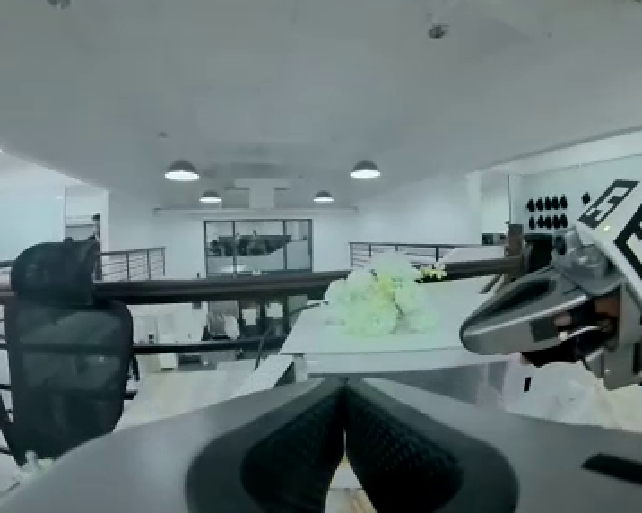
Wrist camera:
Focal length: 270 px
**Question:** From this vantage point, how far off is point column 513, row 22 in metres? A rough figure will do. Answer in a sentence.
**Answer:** It's about 2.0 m away.

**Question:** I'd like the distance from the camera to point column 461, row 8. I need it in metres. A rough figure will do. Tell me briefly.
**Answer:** Looks like 2.0 m.

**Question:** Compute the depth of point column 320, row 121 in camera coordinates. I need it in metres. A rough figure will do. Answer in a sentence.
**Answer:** Point column 320, row 121 sits about 4.7 m away.

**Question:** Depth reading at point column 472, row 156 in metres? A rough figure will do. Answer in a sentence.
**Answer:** That's 3.7 m.

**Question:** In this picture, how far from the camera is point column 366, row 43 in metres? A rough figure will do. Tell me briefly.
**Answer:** Roughly 2.8 m from the viewpoint.

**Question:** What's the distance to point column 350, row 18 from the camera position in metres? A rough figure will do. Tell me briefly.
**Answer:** 2.4 m or so.

